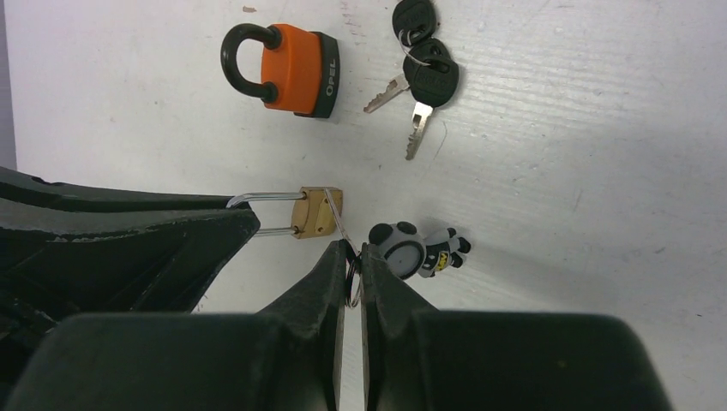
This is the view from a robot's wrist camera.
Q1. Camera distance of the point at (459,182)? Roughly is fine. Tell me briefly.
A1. 190mm.

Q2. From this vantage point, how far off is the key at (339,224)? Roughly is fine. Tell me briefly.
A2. It's 225mm away.

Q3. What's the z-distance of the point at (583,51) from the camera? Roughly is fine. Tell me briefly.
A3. I'd estimate 155mm.

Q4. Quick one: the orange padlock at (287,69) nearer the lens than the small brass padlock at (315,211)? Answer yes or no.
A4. Yes

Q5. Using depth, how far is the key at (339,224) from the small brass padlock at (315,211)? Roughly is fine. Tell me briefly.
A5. The distance is about 17mm.

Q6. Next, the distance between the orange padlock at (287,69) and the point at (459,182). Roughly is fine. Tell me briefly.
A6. About 103mm.

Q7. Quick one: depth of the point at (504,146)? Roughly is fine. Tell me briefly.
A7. It's roughly 177mm from the lens.

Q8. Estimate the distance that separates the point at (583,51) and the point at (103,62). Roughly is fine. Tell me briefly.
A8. Approximately 385mm.

